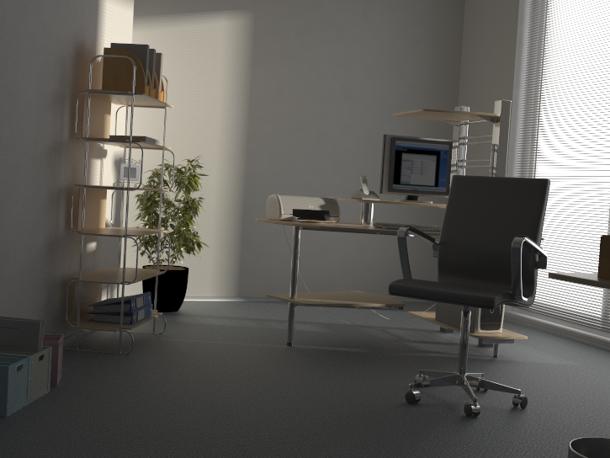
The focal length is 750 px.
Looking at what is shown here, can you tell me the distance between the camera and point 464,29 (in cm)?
666

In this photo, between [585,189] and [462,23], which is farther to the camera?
[462,23]

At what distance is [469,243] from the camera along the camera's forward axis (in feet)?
11.8

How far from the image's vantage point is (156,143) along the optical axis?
434cm

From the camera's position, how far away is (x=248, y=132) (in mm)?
6031

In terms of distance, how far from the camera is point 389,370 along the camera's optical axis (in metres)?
3.96

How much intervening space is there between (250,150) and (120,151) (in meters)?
1.45

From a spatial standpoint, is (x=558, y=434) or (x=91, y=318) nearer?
(x=558, y=434)

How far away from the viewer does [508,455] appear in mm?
2729

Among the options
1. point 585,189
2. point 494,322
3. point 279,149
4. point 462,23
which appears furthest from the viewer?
point 462,23

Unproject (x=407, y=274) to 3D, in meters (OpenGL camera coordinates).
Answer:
(0.48, -0.21, -3.48)

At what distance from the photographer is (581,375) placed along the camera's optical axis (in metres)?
4.10

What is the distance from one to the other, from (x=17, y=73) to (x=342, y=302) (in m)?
2.15

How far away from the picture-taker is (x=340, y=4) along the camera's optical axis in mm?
6236

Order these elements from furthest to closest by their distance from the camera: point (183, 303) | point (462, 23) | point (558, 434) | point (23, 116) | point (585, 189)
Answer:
point (462, 23) > point (183, 303) > point (585, 189) > point (23, 116) > point (558, 434)

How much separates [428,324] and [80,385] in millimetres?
2881

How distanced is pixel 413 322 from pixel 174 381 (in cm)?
251

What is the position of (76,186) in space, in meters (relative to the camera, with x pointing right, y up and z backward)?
(-1.27, 0.24, -4.15)

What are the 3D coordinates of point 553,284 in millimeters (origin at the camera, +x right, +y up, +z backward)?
(1832, -413, -5513)

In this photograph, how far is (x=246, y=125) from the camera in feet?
19.8

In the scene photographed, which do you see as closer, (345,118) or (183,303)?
(183,303)

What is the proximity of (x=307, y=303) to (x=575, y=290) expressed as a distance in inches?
90.8

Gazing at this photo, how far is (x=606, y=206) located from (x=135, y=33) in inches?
145
